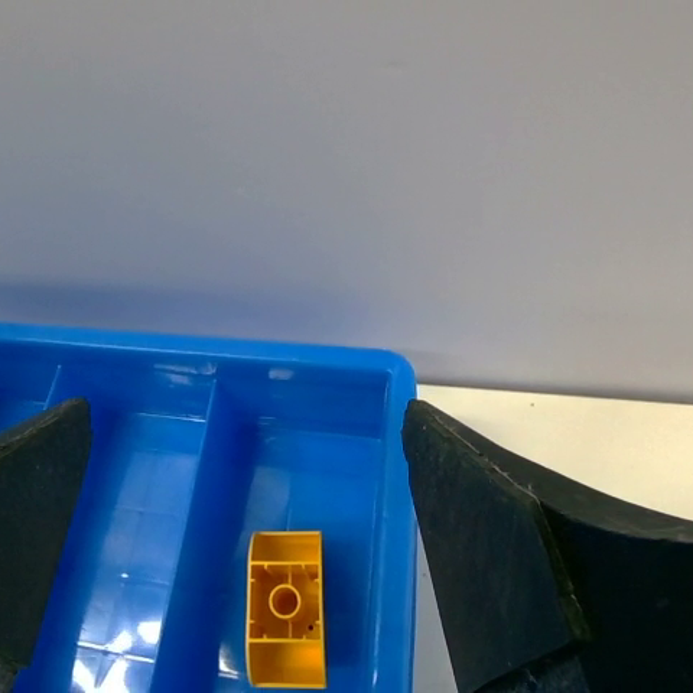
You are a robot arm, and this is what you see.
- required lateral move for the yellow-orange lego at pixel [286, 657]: Right.
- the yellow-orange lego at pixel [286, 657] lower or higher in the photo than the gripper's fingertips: Lower.
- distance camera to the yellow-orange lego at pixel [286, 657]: 22.7 cm.
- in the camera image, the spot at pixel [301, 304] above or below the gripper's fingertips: Above.
